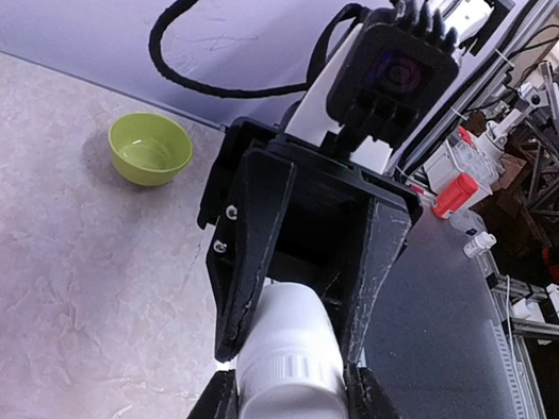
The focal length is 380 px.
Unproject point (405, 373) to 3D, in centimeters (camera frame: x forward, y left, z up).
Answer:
(46.1, -17.0, -22.5)

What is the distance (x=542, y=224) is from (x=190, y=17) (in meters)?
3.660

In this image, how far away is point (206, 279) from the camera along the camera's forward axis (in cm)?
42.4

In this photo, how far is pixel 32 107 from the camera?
1.470 ft

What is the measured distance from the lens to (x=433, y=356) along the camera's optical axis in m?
0.506

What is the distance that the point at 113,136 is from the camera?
0.439 meters

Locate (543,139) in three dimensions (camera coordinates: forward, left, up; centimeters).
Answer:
(312.6, -268.0, 69.3)

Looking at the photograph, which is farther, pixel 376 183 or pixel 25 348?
pixel 25 348

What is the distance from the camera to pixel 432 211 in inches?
31.13

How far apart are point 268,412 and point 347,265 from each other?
0.250ft

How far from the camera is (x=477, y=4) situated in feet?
0.982

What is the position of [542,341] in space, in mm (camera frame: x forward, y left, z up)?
(703, -620, -319)

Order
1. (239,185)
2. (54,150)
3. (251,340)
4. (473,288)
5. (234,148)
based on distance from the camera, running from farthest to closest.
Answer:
(473,288), (54,150), (234,148), (239,185), (251,340)

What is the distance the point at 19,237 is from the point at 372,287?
373mm

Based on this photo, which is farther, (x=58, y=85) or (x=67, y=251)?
(x=58, y=85)

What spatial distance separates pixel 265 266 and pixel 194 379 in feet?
0.909

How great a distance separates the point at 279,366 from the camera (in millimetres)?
87

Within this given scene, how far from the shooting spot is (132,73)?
61.9 centimetres

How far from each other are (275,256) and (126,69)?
58.1 cm

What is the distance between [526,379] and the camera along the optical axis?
0.574 m

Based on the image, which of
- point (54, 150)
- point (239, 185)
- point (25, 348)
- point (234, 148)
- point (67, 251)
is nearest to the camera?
point (239, 185)

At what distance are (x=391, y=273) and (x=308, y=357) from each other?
0.525 metres

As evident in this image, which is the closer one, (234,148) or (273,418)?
(273,418)
